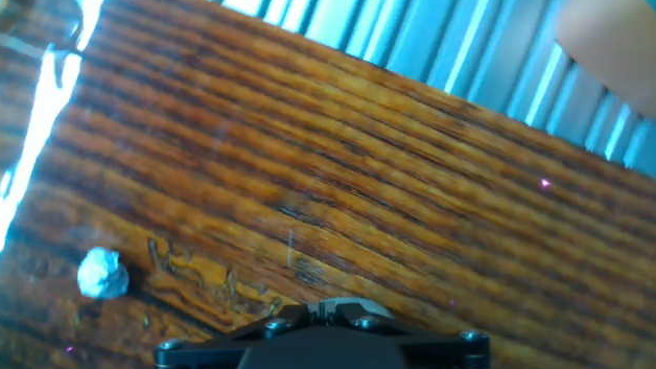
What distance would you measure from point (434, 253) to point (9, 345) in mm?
412

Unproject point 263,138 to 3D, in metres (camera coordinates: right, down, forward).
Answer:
(-0.059, -0.042, 0.432)

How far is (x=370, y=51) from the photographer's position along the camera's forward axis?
16.70 inches

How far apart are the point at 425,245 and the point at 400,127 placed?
0.111 m

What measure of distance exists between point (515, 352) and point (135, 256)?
366mm

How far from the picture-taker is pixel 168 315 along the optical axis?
44.8 cm

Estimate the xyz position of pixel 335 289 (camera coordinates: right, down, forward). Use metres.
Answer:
(0.007, 0.098, 0.442)

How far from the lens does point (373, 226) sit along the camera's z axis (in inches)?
17.17

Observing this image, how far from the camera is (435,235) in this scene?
43.6 centimetres

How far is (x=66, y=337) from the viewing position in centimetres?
45.2

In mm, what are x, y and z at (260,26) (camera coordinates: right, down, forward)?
(-61, -142, 424)

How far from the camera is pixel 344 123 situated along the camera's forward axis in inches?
16.90

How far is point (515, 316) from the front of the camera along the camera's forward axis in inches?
17.32

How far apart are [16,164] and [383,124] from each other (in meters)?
0.340

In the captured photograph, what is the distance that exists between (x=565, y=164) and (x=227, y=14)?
33.4 centimetres

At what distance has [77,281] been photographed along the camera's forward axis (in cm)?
44.7

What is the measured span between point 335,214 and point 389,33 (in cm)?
17.0

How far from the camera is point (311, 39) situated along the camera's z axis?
0.424m
